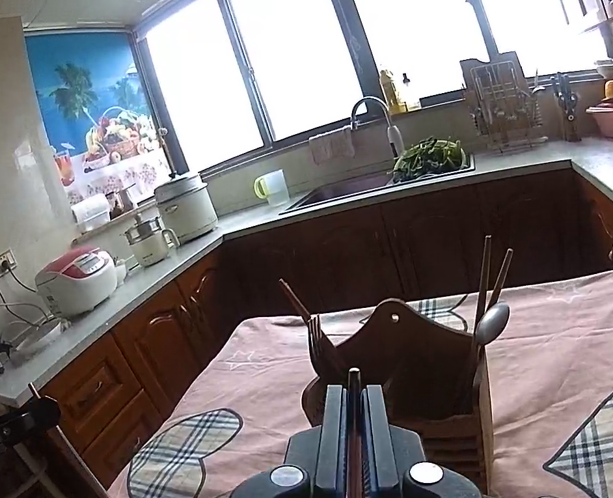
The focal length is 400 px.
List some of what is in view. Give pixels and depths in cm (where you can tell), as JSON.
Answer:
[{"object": "wooden utensil holder", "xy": [442, 374], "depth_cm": 31.2}, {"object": "sink", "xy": [341, 192]}, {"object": "rice cooker", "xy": [77, 280], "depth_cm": 124.0}]

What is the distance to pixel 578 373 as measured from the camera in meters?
0.372

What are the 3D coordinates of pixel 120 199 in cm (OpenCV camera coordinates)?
(-99.8, -28.3, 198.2)

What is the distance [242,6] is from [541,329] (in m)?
2.376

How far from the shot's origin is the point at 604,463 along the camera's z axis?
25.1cm

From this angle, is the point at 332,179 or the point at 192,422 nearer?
the point at 192,422

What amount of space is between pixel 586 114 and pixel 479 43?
66.4 centimetres

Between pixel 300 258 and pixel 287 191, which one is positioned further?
pixel 287 191

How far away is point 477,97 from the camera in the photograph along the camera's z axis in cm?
149.0

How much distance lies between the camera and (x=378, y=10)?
1.846 metres

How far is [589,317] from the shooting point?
1.492 feet

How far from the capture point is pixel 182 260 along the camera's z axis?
1.561m

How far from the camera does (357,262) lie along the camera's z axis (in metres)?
1.558

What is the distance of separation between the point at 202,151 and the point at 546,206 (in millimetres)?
2065

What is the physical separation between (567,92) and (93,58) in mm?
2503

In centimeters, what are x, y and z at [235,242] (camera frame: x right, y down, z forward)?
(-30.8, -3.1, 173.7)

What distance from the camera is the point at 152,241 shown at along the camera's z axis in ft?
5.486

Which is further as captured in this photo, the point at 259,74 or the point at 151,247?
the point at 259,74
